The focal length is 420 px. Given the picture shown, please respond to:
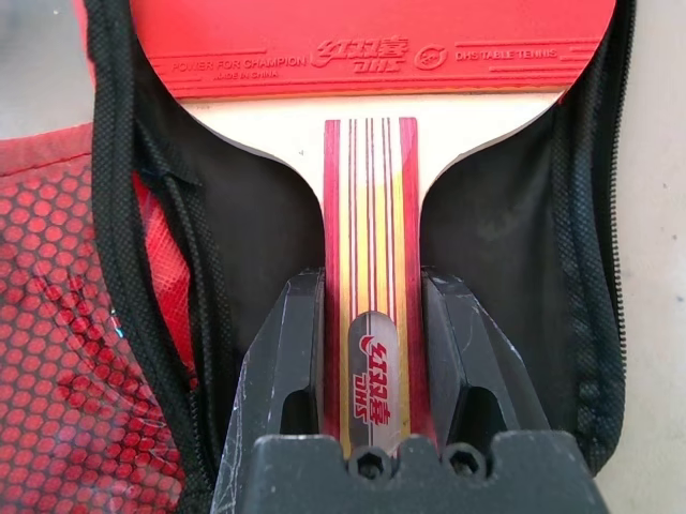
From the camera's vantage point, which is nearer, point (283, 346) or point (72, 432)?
point (283, 346)

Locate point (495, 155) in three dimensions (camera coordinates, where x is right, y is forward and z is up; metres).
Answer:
(0.049, 0.131, 0.032)

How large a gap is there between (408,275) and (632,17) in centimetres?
10.9

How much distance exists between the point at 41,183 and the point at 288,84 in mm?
90

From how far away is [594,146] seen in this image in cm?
12.8

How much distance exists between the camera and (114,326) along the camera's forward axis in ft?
0.43

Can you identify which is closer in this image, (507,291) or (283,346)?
(283,346)

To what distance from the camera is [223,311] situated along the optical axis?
0.418ft

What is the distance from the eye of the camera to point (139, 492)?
123 mm

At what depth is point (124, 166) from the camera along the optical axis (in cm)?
12.3

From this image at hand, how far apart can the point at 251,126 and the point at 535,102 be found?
0.08 meters

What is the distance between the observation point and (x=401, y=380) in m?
0.10

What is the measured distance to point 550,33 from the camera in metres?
0.11

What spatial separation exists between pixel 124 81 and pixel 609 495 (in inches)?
7.10

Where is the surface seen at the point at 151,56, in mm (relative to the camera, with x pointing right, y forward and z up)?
(-53, 120, 58)

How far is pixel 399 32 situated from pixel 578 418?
121mm

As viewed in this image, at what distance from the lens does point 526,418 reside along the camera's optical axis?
0.07m

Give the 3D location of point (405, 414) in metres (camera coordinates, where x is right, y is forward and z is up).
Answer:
(0.017, 0.104, -0.039)

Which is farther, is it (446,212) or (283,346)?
(446,212)

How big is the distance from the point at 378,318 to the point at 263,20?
8.9 centimetres

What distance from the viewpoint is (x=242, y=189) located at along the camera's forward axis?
13.4 centimetres
